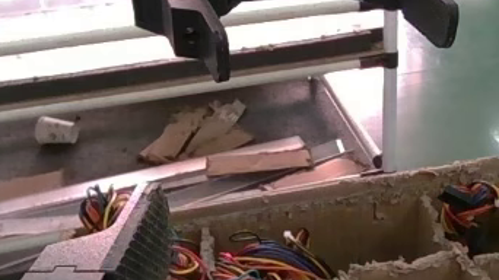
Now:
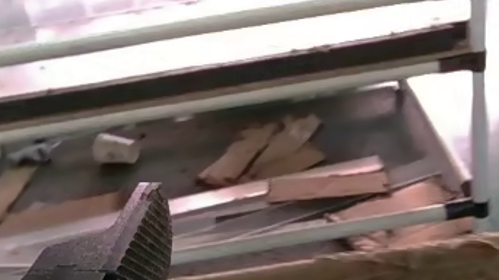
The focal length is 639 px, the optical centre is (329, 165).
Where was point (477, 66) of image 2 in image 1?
[390, 64]
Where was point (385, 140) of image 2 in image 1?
[304, 123]
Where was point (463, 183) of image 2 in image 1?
[374, 157]
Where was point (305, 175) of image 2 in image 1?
[237, 153]
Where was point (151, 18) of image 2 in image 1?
[104, 13]
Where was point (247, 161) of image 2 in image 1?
[183, 141]
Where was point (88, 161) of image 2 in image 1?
[29, 141]
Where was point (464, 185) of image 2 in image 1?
[375, 159]
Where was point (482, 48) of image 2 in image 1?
[394, 50]
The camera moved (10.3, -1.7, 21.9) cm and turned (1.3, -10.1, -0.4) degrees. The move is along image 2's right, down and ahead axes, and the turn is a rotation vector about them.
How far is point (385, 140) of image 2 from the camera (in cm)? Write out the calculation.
Match in image 1: (304, 123)
Lens distortion: small
With the camera's turn undone = (304, 123) rotated by (-1.3, 10.1, 0.4) degrees = (417, 137)
Disparity in x = 417 - 385 = 32 px
Pixels from centre = 417 - 329 = 88 px
Depth = (focal length * move right - pixels from centre * move ahead) / disparity = (639 * 10.3 - 88 * 21.9) / 32 = (6581.7 - 1927.2) / 32 = 4654.5 / 32 = 145.5 cm
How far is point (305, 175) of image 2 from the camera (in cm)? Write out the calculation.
Match in image 1: (237, 153)
Lens distortion: small
With the camera's turn undone = (237, 153) rotated by (-1.3, 10.1, 0.4) degrees = (350, 167)
Disparity in x = 350 - 305 = 45 px
Pixels from centre = 350 - 329 = 21 px
Depth = (focal length * move right - pixels from centre * move ahead) / disparity = (639 * 10.3 - 21 * 21.9) / 45 = (6581.7 - 459.9) / 45 = 6121.8 / 45 = 136.0 cm
